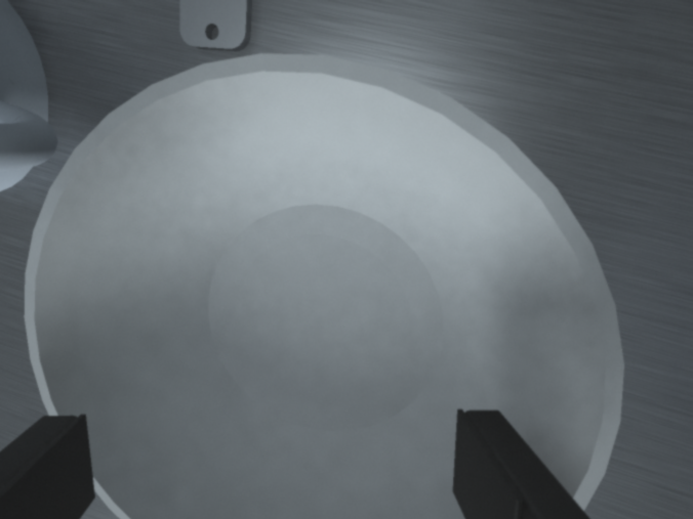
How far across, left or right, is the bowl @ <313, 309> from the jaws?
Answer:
9 millimeters right
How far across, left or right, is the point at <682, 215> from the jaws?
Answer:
99 millimeters right
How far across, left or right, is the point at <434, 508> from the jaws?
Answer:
42 millimeters right
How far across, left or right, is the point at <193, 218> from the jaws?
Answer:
24 millimeters left
